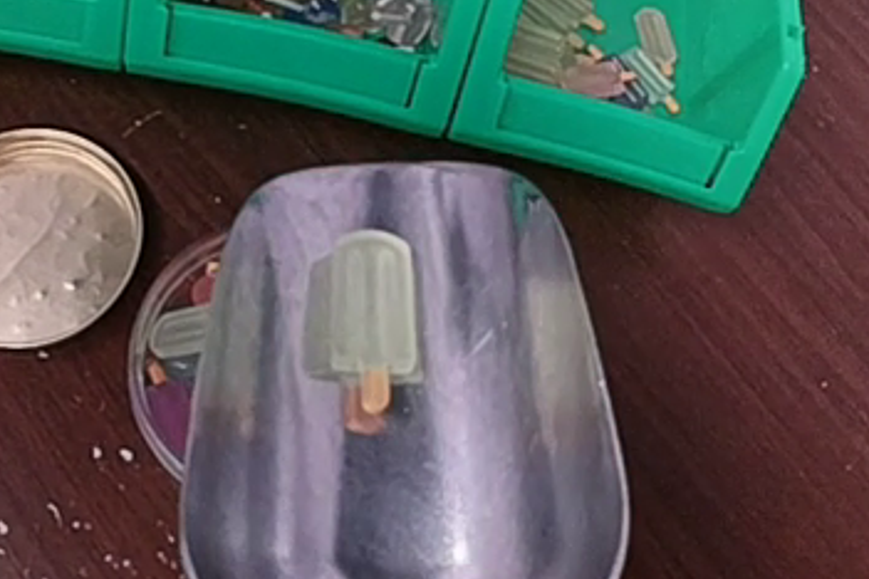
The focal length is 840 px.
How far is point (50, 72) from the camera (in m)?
0.309
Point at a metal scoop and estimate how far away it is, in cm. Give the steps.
Position in the image: (402, 503)
Edges: (181, 533), (625, 533)
Span in pixels = 625 - 181 = 444 px
Real span ≈ 5.6 cm
Depth = focal length * real span / span in pixels = 840 * 5.6 / 444 = 10.6 cm
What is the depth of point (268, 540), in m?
0.101
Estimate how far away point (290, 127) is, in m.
0.322
